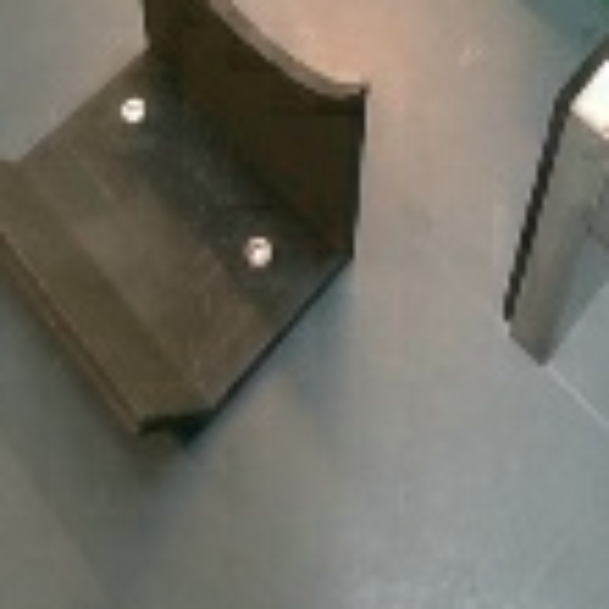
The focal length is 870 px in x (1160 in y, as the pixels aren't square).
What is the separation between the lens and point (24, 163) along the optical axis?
13.87 inches

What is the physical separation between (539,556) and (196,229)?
0.512 feet

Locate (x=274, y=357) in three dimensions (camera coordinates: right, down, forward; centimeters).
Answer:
(-1.1, 1.5, 32.6)

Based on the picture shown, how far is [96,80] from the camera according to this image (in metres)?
0.381

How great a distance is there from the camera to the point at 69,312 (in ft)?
0.957

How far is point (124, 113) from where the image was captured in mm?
357

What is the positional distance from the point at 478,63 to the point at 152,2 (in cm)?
14.7

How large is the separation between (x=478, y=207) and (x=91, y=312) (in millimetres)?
159

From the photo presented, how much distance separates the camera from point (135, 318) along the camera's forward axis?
12.71 inches

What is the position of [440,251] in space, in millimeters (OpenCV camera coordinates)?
(54, -16, 347)

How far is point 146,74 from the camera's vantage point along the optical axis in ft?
1.223

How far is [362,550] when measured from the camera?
29.7cm

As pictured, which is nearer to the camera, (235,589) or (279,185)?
(235,589)

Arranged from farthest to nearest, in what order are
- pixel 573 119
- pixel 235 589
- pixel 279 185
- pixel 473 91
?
pixel 473 91 > pixel 279 185 > pixel 235 589 > pixel 573 119

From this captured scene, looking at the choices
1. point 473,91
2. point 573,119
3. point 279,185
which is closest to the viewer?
point 573,119

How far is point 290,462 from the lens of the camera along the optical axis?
0.309m

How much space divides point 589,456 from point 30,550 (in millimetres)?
197

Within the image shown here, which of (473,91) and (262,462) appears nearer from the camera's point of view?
(262,462)

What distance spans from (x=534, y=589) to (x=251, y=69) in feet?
0.558

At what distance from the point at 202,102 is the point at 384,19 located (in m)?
0.097

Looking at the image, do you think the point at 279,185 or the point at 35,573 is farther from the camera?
the point at 279,185

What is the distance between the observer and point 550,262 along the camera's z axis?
12.7 cm

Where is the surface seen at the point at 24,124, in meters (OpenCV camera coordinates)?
(-0.121, -0.058, 0.369)
